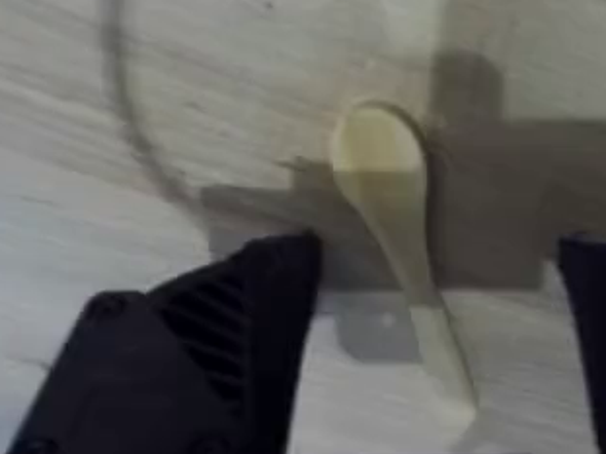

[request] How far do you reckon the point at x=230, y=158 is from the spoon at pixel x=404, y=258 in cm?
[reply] Approximately 5.4 cm
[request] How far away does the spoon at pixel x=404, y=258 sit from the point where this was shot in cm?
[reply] Approximately 19.9 cm
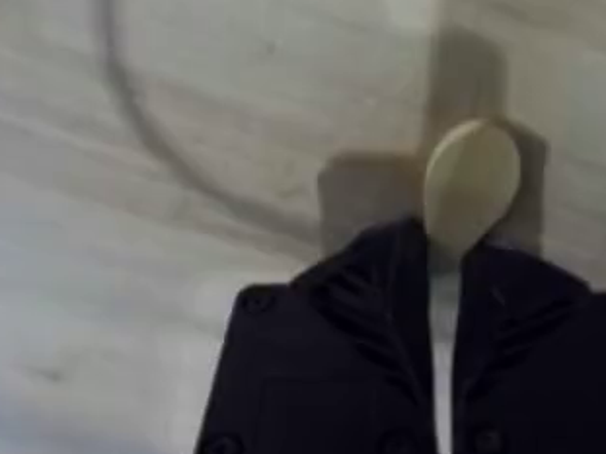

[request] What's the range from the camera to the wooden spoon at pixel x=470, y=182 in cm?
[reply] Approximately 19.6 cm
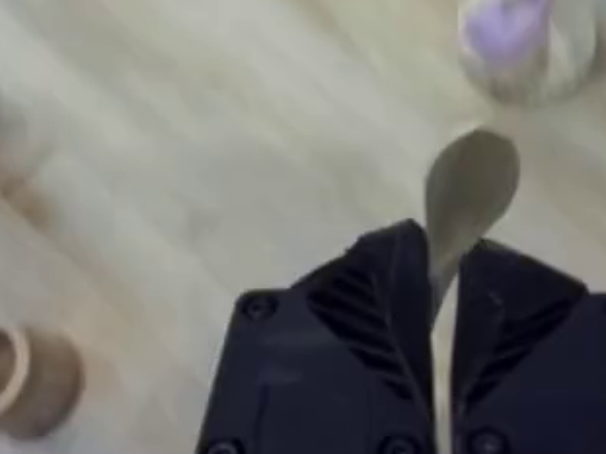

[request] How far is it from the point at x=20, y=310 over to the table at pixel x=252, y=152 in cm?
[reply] Approximately 16.8 cm
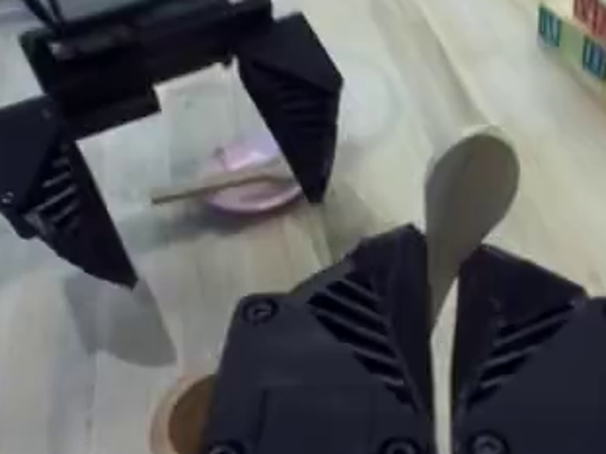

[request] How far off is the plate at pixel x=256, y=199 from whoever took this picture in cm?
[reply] Approximately 47.6 cm
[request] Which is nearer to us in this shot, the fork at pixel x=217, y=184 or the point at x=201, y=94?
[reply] The fork at pixel x=217, y=184
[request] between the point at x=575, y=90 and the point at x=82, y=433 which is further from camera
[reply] The point at x=575, y=90
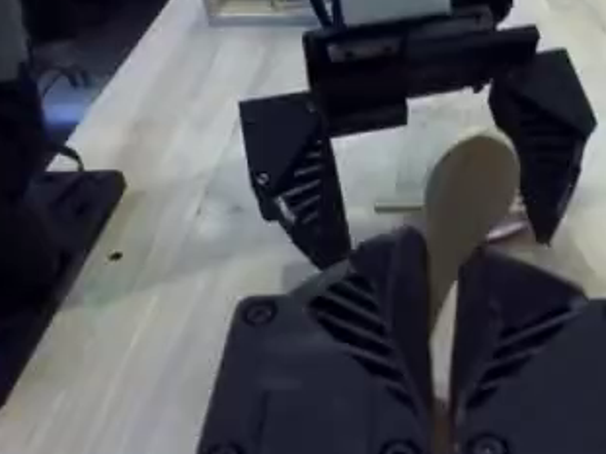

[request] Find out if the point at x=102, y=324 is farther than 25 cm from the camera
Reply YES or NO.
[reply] YES
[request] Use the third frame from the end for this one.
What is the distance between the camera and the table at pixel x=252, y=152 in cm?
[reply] Approximately 49.0 cm
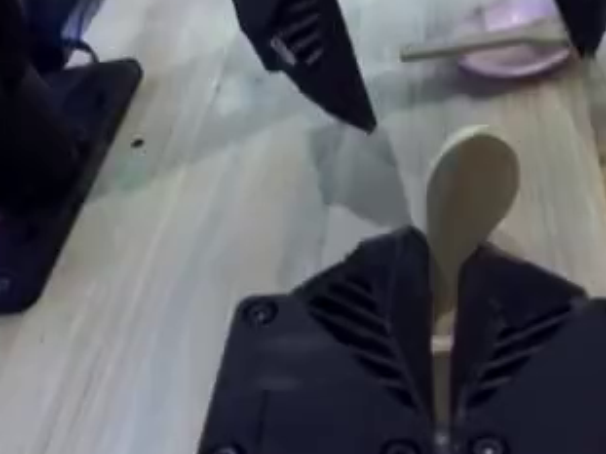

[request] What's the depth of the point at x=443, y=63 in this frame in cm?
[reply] Approximately 41.8 cm
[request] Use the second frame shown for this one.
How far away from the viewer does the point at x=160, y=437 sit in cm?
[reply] Approximately 26.7 cm
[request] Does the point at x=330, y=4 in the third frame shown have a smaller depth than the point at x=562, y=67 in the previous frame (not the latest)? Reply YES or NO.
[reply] NO
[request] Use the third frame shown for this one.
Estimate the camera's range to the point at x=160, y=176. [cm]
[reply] Approximately 49.1 cm
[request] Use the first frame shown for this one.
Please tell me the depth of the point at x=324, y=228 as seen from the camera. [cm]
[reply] Approximately 20.4 cm
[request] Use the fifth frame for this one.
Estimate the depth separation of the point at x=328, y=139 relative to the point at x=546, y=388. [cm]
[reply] Approximately 24.0 cm
